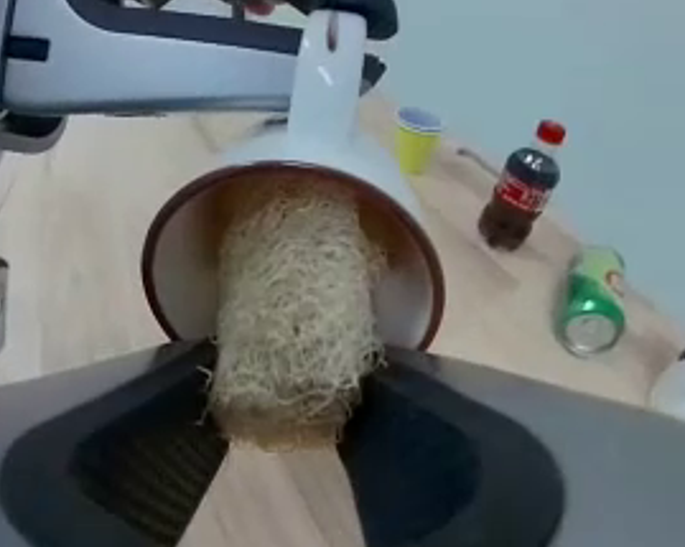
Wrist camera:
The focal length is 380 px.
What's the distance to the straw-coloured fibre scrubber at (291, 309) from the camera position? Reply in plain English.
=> The straw-coloured fibre scrubber at (291, 309) has a depth from the camera of 10.2cm.
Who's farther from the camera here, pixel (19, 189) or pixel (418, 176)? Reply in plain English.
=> Between pixel (19, 189) and pixel (418, 176), the one lying at greater depth is pixel (418, 176).
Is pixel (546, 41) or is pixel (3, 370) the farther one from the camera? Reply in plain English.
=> Depth comparison of pixel (546, 41) and pixel (3, 370): the farther is pixel (546, 41).
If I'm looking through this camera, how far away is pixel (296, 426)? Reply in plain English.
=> From the viewpoint of this photo, pixel (296, 426) is 10.5cm away.
